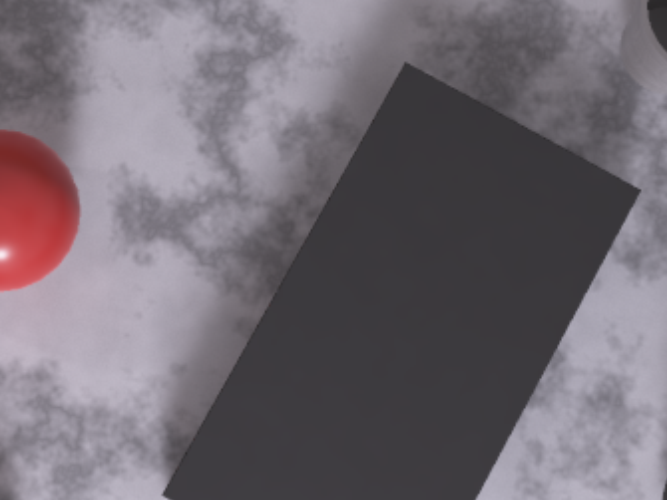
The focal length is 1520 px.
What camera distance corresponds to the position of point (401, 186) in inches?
30.31

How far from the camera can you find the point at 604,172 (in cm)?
77.8

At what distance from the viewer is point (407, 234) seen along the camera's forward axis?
76.7cm

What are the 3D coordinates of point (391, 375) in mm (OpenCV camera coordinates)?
(28, 62, 759)

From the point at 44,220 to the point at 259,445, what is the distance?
153mm

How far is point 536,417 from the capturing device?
0.794m

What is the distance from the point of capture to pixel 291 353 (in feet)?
2.482

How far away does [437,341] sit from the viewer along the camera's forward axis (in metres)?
0.762

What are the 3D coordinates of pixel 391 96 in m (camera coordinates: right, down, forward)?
(0.029, -0.078, 0.775)

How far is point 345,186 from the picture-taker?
76.8cm

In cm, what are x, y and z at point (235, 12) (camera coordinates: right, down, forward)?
(-5.2, -12.7, 80.6)

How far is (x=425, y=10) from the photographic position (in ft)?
2.669

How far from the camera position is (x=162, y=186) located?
0.793 metres
